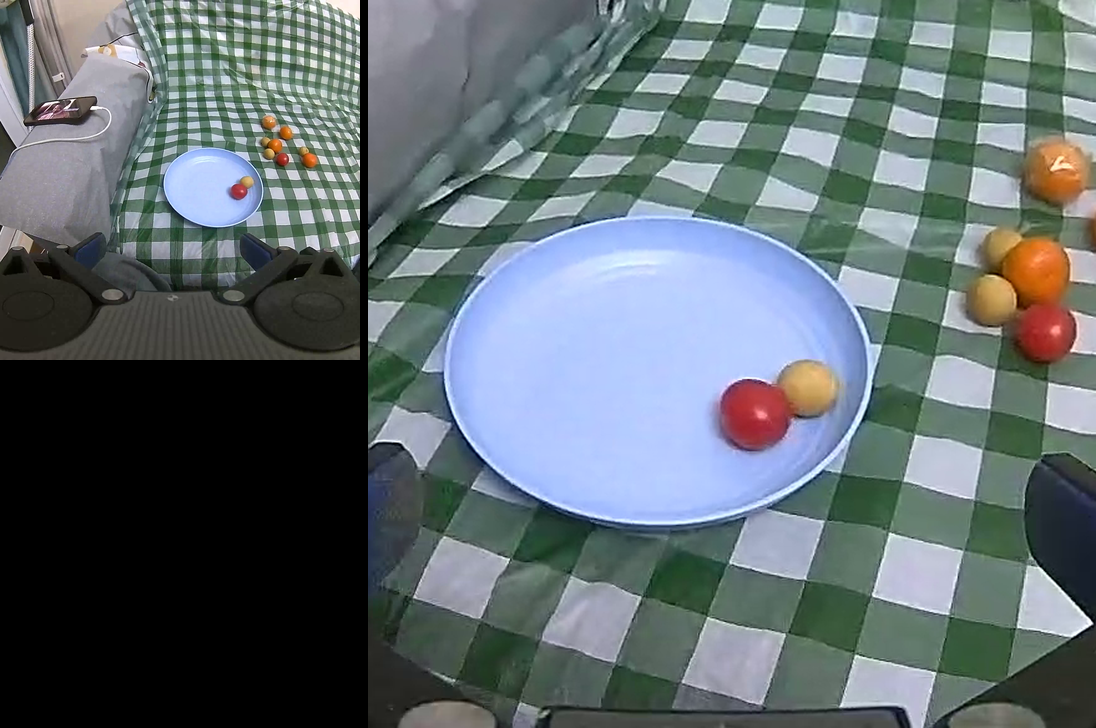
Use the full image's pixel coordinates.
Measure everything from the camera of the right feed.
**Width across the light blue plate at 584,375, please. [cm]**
19.8 centimetres

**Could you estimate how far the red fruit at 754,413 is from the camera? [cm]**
39.9 centimetres

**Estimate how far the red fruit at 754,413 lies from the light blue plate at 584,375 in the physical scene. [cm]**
8.9 centimetres

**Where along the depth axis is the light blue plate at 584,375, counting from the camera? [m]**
0.437 metres

